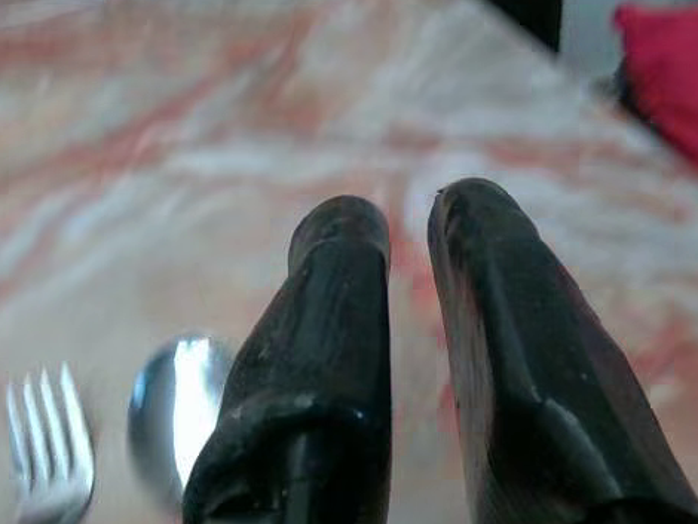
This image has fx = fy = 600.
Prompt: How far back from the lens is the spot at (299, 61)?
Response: 42.7 centimetres

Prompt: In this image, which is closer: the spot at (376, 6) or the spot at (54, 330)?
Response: the spot at (54, 330)

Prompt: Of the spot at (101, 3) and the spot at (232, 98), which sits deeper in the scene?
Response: the spot at (101, 3)

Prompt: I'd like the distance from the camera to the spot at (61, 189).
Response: 34.2 centimetres

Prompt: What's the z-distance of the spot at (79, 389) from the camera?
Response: 22.8 centimetres

